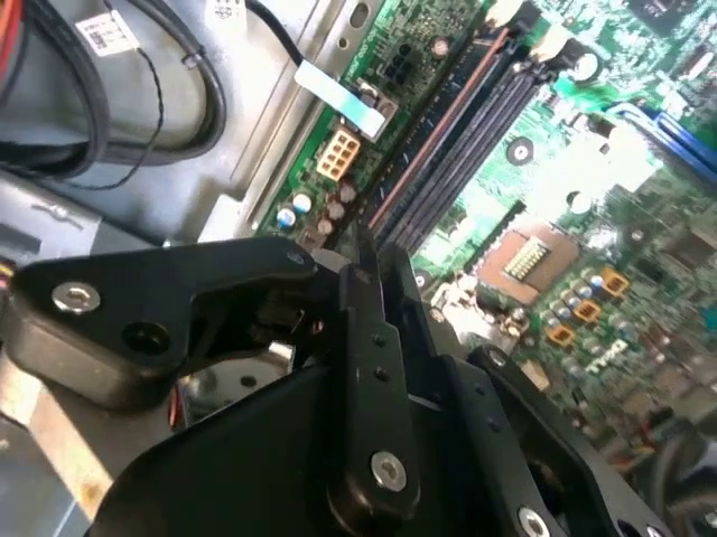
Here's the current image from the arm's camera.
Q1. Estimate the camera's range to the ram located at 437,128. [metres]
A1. 0.154

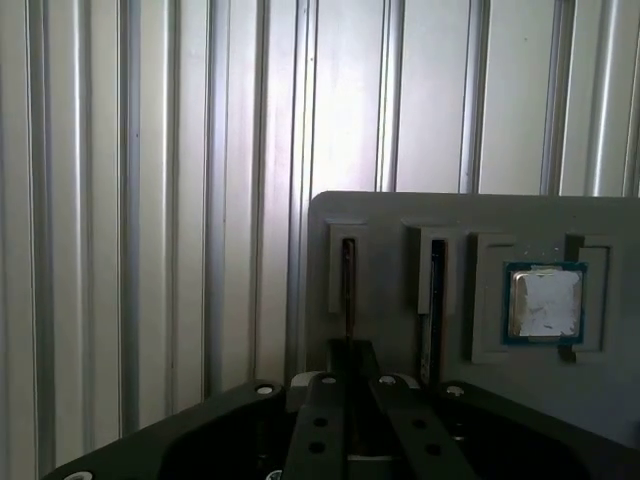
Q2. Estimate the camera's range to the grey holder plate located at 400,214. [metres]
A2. 0.175

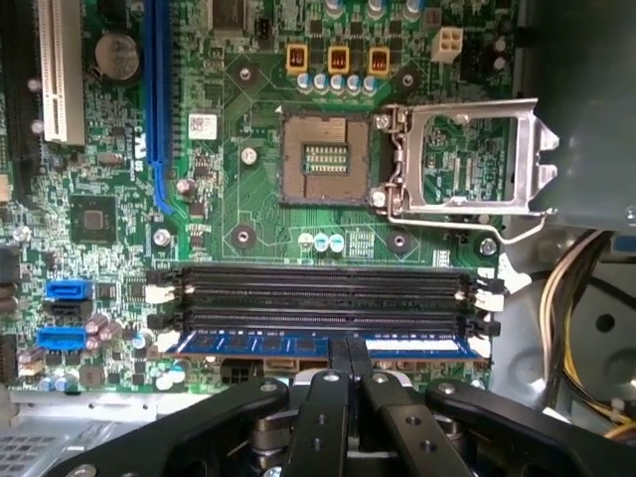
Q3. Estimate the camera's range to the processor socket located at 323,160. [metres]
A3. 0.184

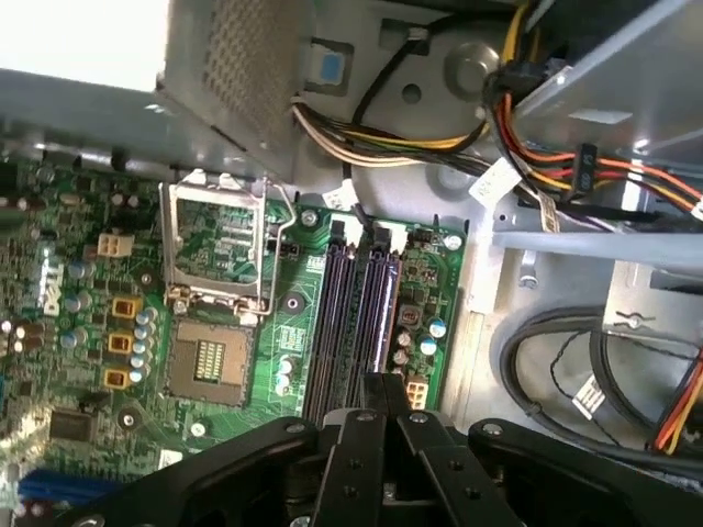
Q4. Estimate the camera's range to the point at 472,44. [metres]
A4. 0.217

